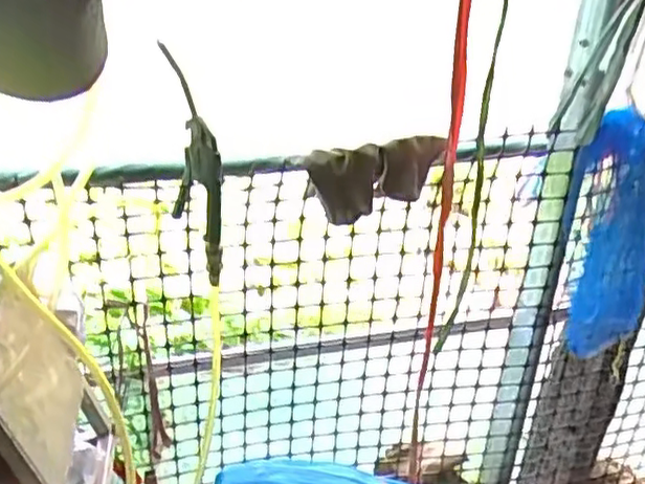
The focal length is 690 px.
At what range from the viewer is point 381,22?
59.5cm

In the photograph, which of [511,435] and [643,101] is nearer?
[643,101]

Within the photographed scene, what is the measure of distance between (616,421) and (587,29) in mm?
686

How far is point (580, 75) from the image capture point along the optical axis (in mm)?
891

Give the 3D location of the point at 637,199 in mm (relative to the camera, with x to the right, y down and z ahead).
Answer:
(449, -61, 1012)

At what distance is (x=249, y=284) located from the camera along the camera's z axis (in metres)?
0.94

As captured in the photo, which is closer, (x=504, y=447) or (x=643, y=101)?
(x=643, y=101)

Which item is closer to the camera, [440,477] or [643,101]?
[643,101]

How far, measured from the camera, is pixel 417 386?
1.09 meters

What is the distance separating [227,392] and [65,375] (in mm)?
277

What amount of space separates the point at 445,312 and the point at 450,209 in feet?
0.61

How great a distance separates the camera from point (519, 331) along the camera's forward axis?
42.31 inches

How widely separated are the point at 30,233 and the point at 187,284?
0.21m

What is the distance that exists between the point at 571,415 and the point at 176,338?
0.68 m

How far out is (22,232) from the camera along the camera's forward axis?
80.5 centimetres

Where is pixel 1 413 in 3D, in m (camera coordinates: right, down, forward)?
(-0.299, 0.160, 0.625)

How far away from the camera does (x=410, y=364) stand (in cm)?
107.1

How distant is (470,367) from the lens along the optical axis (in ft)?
3.56

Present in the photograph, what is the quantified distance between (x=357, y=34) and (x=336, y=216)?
0.908 ft

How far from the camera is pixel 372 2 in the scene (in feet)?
1.72

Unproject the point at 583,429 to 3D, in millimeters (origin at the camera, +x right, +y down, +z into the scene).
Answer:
(446, 320, 1204)

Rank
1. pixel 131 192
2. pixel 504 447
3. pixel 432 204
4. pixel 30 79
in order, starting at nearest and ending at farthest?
pixel 30 79 < pixel 131 192 < pixel 432 204 < pixel 504 447

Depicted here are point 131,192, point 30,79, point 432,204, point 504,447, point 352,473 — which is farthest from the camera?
point 504,447
